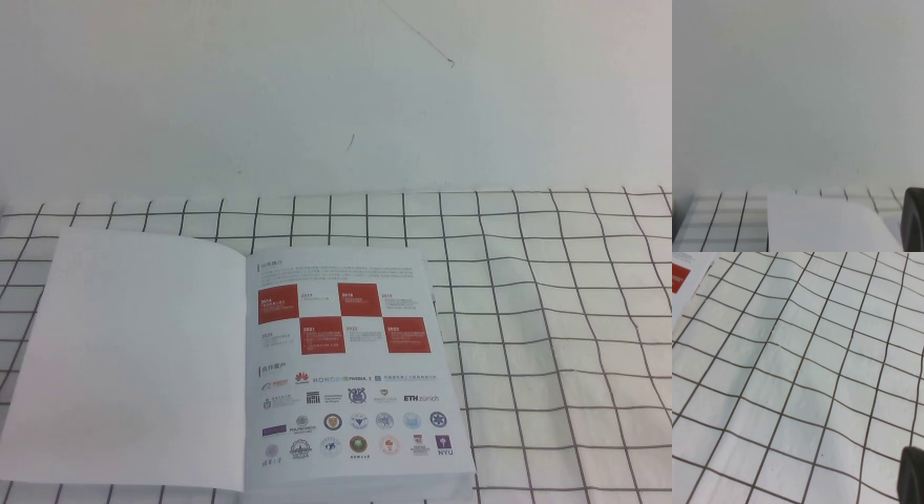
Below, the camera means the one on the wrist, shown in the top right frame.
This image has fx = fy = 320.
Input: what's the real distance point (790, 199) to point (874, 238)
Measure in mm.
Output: ~173 mm.
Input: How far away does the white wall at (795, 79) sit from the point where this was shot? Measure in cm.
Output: ~54.6 cm.
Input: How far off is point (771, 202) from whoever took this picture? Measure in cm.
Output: ~59.2 cm.
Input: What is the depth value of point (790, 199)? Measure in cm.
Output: ~60.2 cm.
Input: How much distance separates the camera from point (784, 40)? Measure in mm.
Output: ~520 mm.
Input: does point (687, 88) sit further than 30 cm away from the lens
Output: Yes.
